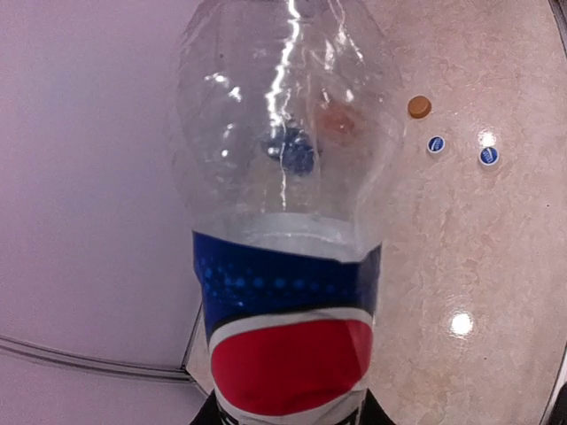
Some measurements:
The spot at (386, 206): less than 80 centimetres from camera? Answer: Yes
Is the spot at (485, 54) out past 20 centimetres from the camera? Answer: Yes
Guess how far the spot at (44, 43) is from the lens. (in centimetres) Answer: The camera is 45.7 centimetres from the spot at (44, 43).
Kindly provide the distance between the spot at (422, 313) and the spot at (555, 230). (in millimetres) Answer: The distance is about 199 millimetres.
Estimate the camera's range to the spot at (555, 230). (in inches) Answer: Its depth is about 10.4 inches.
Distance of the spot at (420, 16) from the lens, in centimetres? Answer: That's 52.5 centimetres.
